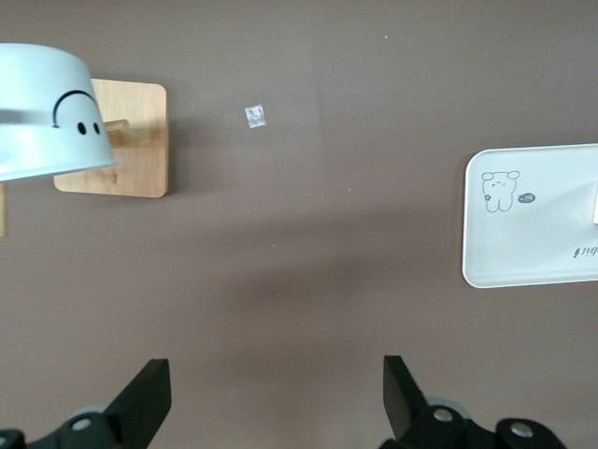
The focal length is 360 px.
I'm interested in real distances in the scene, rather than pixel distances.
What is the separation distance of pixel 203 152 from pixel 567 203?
569mm

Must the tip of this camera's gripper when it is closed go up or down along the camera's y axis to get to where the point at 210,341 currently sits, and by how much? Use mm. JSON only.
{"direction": "down", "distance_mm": 124}

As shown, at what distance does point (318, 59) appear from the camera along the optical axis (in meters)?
0.514

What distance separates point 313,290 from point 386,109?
29.7 centimetres

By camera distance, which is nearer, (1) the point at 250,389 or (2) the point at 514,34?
(2) the point at 514,34

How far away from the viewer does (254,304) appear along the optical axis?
22.94 inches

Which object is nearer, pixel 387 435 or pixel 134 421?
pixel 134 421

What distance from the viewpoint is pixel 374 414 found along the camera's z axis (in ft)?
2.061

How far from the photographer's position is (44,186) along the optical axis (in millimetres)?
538

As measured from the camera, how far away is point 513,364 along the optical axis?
2.025 ft

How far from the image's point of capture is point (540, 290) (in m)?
0.593

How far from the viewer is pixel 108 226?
55.2 centimetres

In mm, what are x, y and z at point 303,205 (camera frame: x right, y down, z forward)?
(2, -35, 554)

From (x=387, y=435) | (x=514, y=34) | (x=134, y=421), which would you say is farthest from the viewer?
(x=387, y=435)

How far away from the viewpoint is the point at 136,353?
0.593 meters

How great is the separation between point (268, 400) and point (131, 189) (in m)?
0.412

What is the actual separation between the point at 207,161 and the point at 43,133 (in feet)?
0.951

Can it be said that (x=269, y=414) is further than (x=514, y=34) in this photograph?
Yes

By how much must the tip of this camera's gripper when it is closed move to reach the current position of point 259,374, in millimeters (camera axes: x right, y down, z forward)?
(-62, 184, 443)

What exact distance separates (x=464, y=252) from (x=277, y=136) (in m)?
0.343

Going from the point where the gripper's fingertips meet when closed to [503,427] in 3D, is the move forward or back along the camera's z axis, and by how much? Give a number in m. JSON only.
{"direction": "back", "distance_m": 0.067}

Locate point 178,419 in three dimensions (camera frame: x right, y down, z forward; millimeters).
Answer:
(-212, 329, 619)

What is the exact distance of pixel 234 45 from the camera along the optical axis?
507mm

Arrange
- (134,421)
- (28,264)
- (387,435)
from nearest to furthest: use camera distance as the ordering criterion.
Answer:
1. (134,421)
2. (28,264)
3. (387,435)

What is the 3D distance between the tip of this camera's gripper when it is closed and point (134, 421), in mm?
65

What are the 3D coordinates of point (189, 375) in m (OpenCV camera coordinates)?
(-0.189, 0.247, 0.604)

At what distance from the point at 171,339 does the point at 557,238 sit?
64.4 cm
